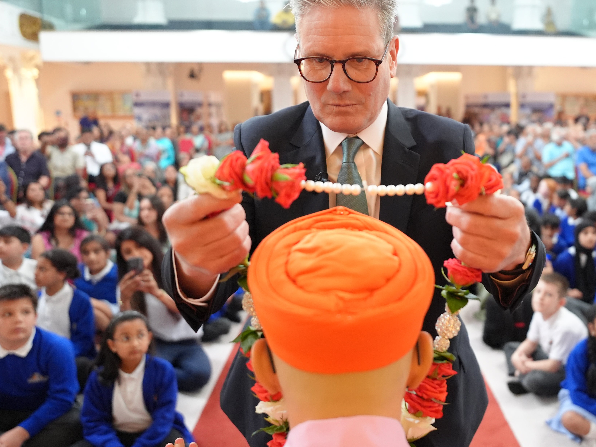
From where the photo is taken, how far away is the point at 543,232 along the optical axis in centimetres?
492

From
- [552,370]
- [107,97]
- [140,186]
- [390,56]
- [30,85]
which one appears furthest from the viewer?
[107,97]

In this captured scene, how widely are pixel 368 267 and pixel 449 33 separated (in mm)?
13166

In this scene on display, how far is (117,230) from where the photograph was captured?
5539 millimetres

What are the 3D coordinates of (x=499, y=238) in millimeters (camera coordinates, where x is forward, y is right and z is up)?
(935, 342, -26)

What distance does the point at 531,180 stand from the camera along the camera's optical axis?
6668mm

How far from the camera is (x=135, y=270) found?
12.5 feet

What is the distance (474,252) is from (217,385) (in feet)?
10.8

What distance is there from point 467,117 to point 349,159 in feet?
50.3

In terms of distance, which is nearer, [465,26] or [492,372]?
[492,372]

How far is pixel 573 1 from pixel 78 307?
13.3 meters

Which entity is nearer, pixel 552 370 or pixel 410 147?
pixel 410 147

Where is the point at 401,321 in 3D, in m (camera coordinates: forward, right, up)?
(0.76, 0.14, -0.13)

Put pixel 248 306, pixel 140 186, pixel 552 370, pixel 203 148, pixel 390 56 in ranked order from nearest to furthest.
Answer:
pixel 248 306
pixel 390 56
pixel 552 370
pixel 140 186
pixel 203 148

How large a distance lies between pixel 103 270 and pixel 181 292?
11.2 feet

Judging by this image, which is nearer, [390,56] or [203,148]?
[390,56]

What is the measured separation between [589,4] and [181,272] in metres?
14.6

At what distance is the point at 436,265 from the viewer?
1.29 metres

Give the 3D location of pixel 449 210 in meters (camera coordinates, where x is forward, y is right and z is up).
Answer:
(0.97, 0.27, 0.02)

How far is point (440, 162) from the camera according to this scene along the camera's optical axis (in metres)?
1.30

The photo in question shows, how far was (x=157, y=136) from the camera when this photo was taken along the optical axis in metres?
10.7

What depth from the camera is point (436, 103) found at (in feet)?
55.6

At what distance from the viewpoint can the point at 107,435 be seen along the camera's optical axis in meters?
2.97
